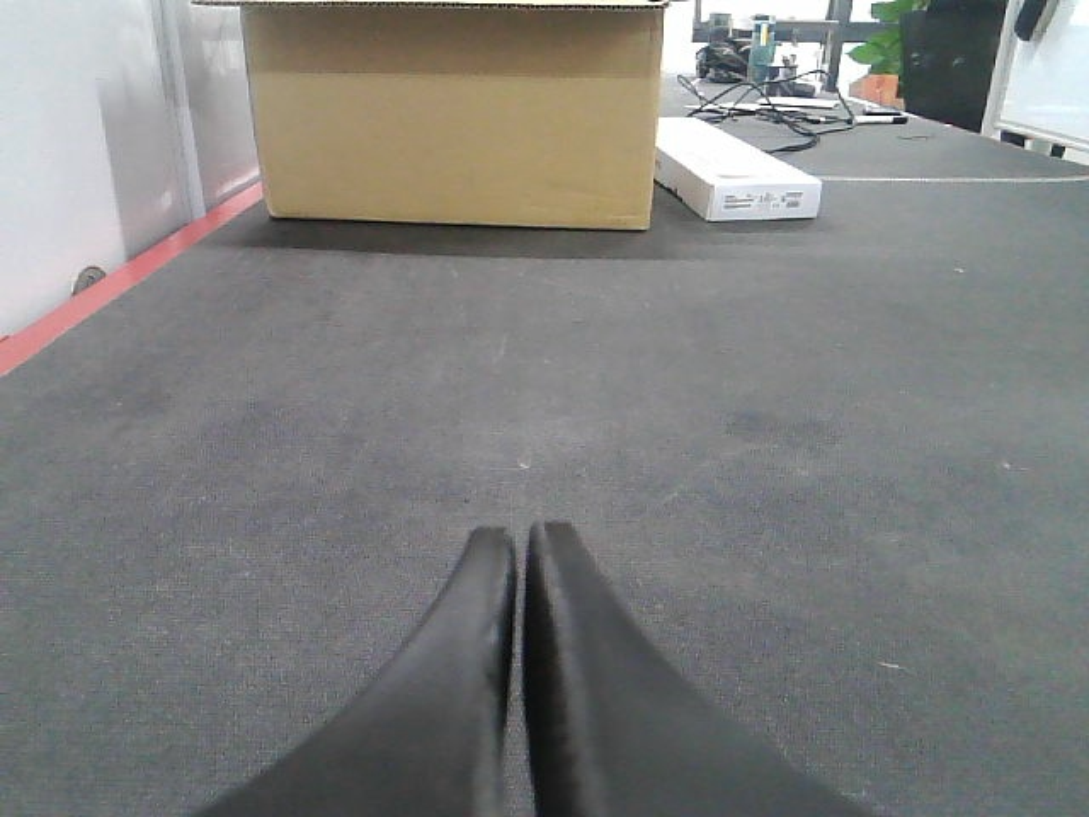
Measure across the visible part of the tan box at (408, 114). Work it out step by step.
True size ≈ 44.6 cm
Opposite edges: (254, 114), (655, 114)
Size in pixels = 655 − 254 = 401 px
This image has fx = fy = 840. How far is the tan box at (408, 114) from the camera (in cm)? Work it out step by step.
Depth = focal length × true size / size in pixels = 840 × 44.6 / 401 = 93.4 cm
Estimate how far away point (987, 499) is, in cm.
45.6
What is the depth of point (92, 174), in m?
0.848
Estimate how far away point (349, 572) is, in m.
0.390
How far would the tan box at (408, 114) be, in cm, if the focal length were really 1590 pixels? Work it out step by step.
Depth = focal length × true size / size in pixels = 1590 × 44.6 / 401 = 176.8 cm
